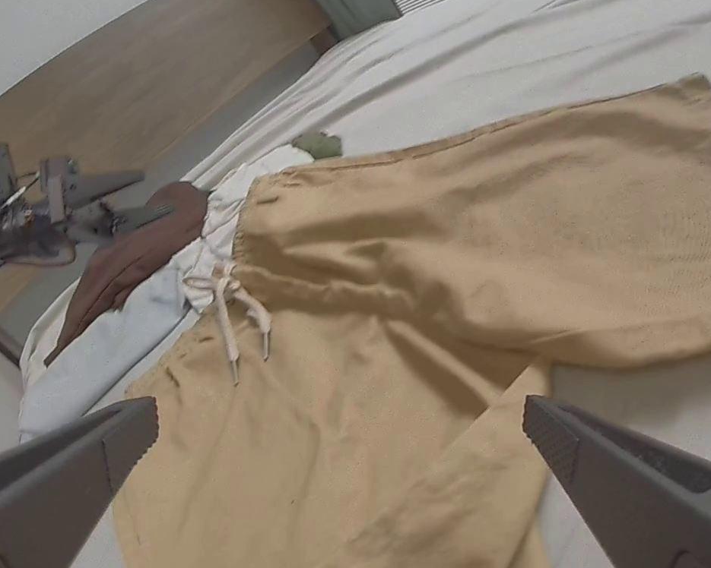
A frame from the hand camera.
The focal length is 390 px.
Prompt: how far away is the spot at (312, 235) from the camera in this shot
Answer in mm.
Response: Looks like 325mm.

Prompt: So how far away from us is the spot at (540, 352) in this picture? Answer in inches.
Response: 6.7in or so.

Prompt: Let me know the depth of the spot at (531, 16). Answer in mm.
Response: I'd say 492mm.

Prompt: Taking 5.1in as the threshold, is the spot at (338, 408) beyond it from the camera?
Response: Yes

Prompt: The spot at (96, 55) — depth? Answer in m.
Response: Estimated at 0.795m.

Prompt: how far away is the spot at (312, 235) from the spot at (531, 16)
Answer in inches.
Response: Around 20.0in, point to point.

